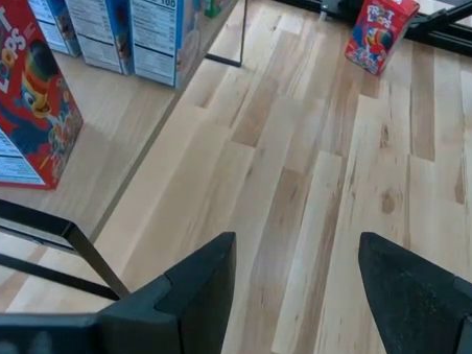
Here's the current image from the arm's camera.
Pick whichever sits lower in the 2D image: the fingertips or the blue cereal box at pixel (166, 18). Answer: The fingertips.
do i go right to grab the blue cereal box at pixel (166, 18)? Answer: No
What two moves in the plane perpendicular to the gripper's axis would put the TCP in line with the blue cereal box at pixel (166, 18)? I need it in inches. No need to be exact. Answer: Left 4 inches and up 4 inches.
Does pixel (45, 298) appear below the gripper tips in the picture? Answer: Yes.
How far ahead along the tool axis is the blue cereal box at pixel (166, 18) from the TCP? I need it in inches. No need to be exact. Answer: Roughly 8 inches.
